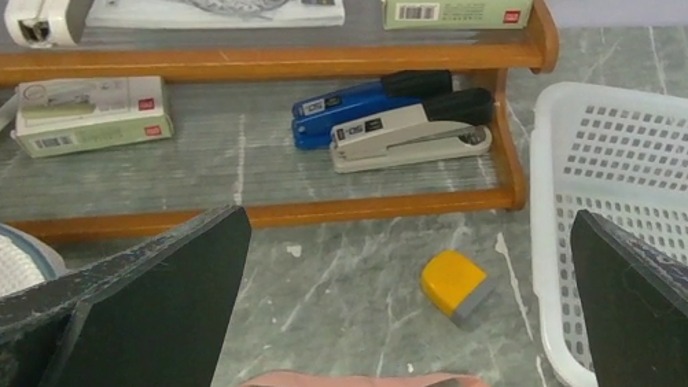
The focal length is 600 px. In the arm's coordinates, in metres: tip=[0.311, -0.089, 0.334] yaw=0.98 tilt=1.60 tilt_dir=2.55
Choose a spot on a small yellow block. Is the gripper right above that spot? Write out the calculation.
Small yellow block: pixel (456, 282)
Going straight down, the gripper lands: below the image
Gap right in the image ~ 0.064 m
Gap up in the image ~ 0.145 m
Image right, in the arm's axes = (cos(yaw), sin(yaw)) = (cos(0.98), sin(0.98)) = (0.557, 0.830)
Image up, in the arm's axes = (-sin(yaw), cos(yaw)) = (-0.830, 0.557)
Move = gap right * image right + gap up * image up = 0.064 * (0.557, 0.830) + 0.145 * (-0.830, 0.557) = (-0.085, 0.134) m
Target = tip + move = (0.311, -0.089) + (-0.085, 0.134) = (0.226, 0.045) m
Length of the move = sqrt((-0.085)**2 + 0.134**2) = 0.159 m
Lined up (within 0.02 m)? 0.159 >= 0.02, so no
